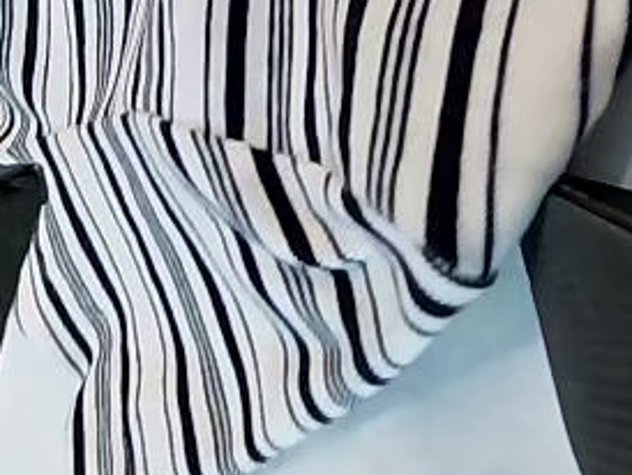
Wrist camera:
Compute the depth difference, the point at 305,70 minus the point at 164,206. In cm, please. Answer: -3.3
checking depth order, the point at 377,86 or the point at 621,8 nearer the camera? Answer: point at 621,8
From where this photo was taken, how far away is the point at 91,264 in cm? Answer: 16.7
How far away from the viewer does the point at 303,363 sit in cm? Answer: 11.6
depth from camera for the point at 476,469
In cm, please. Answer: 10.8
